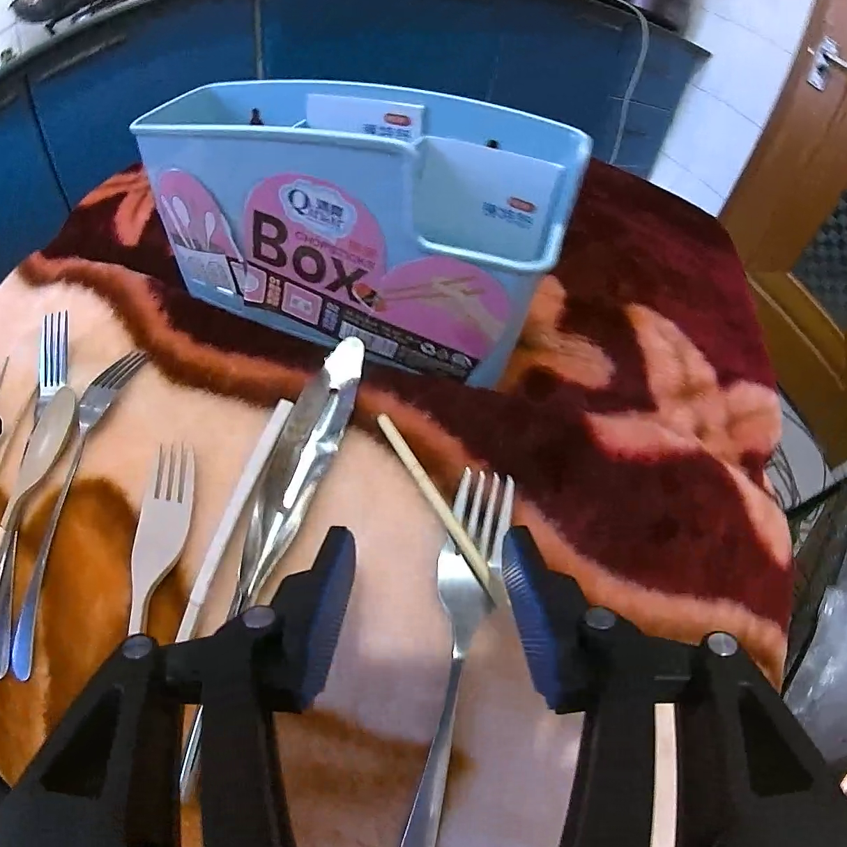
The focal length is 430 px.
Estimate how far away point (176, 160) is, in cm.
12.7
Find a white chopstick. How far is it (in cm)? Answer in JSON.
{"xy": [268, 440], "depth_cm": 16.2}
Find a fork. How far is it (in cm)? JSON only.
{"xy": [465, 601], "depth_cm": 14.4}
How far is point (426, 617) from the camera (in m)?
0.141
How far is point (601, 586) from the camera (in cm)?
15.0
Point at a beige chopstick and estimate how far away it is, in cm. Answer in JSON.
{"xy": [387, 427], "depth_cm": 16.9}
